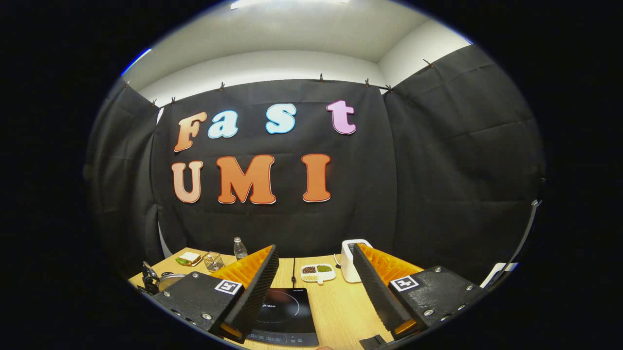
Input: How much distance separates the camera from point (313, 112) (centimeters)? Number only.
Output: 93.1
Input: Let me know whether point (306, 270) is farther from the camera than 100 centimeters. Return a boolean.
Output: false
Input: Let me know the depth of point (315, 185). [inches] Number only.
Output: 34.7
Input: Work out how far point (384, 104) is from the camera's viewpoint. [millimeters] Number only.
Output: 1001
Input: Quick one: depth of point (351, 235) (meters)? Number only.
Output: 0.881
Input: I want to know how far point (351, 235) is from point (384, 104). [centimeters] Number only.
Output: 110.8
